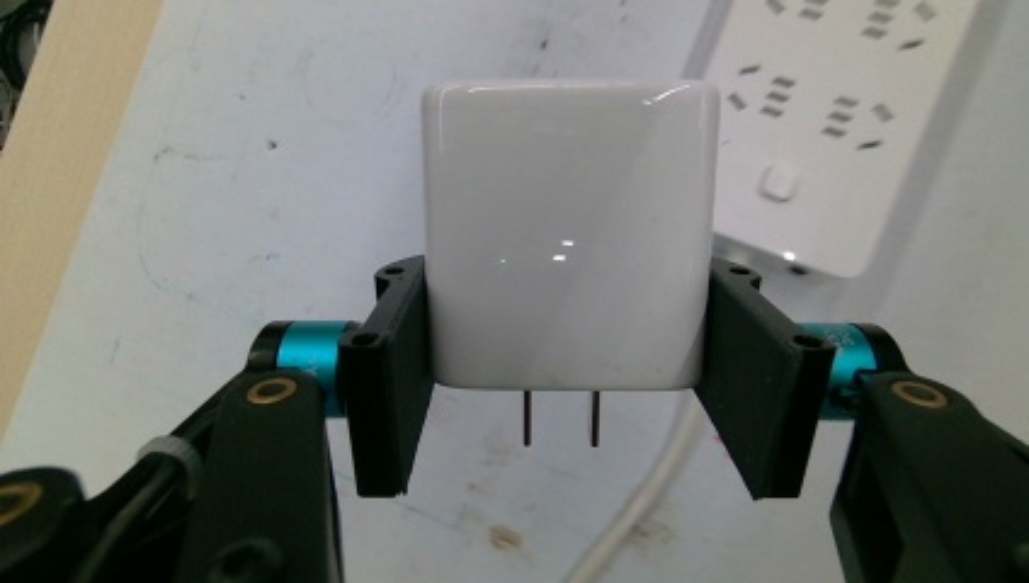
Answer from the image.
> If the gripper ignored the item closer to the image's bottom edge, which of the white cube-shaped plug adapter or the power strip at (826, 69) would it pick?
The power strip.
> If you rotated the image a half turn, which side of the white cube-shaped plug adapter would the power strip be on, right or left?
Left.
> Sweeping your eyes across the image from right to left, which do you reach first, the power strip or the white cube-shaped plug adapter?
The power strip.
